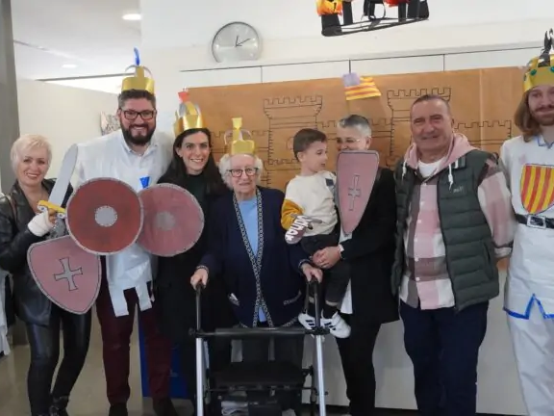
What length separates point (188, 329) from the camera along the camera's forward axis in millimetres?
2752

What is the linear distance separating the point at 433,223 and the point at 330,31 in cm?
109

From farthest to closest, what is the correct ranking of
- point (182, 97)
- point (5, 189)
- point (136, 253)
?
1. point (5, 189)
2. point (182, 97)
3. point (136, 253)

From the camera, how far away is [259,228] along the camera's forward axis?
103 inches

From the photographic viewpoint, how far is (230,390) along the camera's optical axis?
7.78 feet

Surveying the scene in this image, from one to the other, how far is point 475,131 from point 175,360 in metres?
2.21

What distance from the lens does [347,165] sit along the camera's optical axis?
2531 millimetres

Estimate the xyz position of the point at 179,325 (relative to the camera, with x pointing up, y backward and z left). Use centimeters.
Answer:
(-58, -275, 49)

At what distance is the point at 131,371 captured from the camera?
4.05 m

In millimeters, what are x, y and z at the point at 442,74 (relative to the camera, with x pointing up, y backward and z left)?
(743, -3141, -923)

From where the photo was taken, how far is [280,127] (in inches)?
132

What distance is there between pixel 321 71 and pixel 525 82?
129 cm

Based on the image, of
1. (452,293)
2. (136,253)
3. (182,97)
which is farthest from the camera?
(182,97)

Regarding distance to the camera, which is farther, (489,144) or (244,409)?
(489,144)

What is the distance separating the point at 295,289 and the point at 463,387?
839mm

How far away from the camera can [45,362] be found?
8.82 ft

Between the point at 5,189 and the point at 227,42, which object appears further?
the point at 5,189

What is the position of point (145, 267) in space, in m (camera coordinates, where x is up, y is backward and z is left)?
(-0.30, -2.79, 0.67)

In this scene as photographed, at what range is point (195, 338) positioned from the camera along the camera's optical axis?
2.60 meters

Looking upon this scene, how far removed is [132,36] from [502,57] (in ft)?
16.2

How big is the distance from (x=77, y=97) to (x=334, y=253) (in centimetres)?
526

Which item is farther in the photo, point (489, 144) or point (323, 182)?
point (489, 144)

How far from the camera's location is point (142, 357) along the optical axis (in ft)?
11.1
